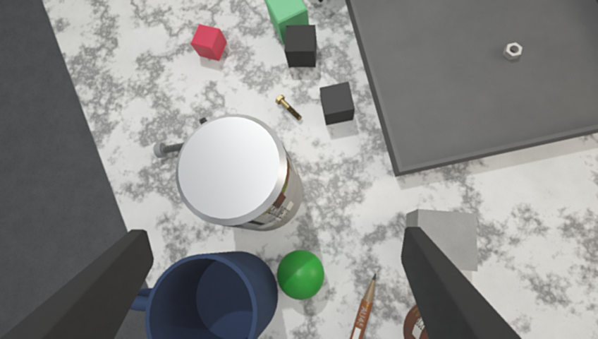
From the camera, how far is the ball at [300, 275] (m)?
Somewhere near 0.246 m.
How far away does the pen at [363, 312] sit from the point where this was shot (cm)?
Its depth is about 26.3 cm.
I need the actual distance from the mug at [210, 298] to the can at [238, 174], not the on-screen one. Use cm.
approx 15.0 cm
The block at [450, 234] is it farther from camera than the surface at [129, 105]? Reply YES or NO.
NO.
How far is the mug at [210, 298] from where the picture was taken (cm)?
Around 28.5 cm.
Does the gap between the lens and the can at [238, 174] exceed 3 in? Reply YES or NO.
YES.
